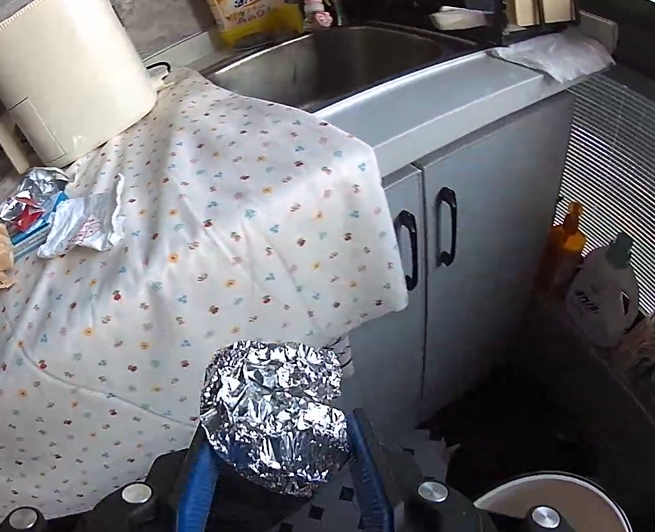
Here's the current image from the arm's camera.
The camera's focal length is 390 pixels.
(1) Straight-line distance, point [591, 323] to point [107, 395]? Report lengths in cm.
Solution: 85.7 cm.
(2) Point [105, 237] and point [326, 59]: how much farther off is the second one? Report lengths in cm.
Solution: 35.4 cm.
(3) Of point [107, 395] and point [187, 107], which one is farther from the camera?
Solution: Point [187, 107].
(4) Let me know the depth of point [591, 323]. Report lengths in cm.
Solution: 69.3 cm.
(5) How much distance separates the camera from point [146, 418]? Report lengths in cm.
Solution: 31.9 cm.
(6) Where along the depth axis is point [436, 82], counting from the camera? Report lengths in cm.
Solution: 39.0 cm.
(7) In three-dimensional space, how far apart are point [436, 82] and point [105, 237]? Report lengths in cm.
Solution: 37.0 cm.
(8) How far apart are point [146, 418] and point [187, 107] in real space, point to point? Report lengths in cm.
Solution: 36.5 cm.
